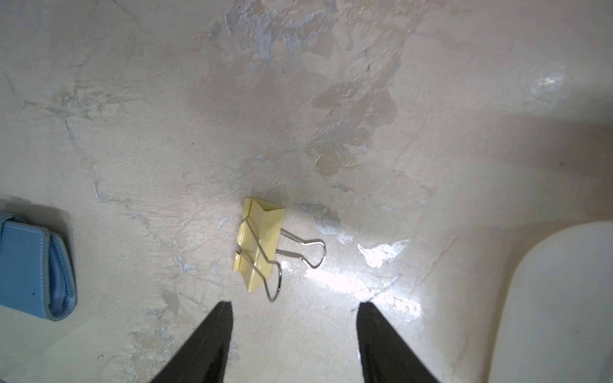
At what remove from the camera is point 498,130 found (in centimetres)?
12.4

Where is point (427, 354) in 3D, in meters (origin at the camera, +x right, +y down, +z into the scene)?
(0.079, 0.099, 0.149)

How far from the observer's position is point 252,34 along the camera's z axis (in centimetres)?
13.1

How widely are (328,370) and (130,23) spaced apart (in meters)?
0.263

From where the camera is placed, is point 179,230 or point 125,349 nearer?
point 179,230

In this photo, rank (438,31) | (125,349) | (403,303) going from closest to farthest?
(438,31), (403,303), (125,349)

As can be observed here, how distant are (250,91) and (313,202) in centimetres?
7.7

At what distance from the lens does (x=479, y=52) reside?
119 millimetres

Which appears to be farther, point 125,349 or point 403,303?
point 125,349

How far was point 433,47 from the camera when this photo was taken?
12.1cm

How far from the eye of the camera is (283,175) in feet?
0.467

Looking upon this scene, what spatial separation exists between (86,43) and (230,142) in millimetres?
123

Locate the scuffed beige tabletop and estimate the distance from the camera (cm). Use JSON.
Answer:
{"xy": [163, 115], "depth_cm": 14.6}

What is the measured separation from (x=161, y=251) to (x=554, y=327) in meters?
0.256

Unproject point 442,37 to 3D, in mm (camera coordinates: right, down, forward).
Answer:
(72, -77, 120)

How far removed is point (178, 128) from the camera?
0.146 meters

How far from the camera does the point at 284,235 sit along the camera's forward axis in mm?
149

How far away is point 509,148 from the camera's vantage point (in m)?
0.124
